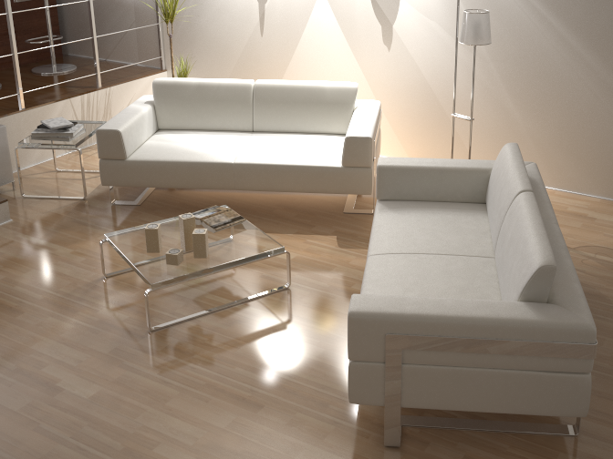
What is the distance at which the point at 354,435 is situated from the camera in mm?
3237

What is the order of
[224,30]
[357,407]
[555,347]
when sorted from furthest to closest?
[224,30]
[357,407]
[555,347]

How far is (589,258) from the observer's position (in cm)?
457

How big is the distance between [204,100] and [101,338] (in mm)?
2189

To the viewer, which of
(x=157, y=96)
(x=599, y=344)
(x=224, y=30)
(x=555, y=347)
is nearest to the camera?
(x=555, y=347)

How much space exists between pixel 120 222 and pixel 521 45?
2.91 m

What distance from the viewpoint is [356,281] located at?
439 cm

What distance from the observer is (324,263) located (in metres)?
4.60

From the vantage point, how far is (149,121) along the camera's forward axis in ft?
18.2

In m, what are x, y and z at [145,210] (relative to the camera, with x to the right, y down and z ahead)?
(-1.06, -0.13, 5.37)

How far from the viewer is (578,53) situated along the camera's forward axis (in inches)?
201

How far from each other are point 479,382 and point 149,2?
5221 millimetres

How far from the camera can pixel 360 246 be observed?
4793mm

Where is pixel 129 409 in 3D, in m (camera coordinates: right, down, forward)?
(-0.73, 0.74, 3.44)

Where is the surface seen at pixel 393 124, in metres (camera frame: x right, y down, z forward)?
(0.67, -0.81, 6.09)

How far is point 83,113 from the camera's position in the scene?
653 centimetres

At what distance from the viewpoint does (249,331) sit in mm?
3960

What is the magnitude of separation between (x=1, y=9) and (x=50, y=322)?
414cm

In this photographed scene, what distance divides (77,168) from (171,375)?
117 inches

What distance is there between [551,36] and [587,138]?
74cm

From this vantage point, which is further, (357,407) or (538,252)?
(357,407)
